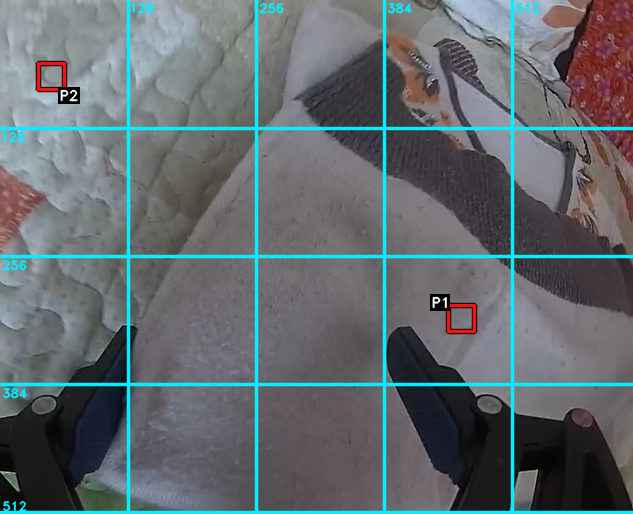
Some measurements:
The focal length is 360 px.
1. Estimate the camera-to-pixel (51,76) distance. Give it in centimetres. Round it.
12 cm
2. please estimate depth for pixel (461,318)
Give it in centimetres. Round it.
14 cm
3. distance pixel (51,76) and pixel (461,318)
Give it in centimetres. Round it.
21 cm
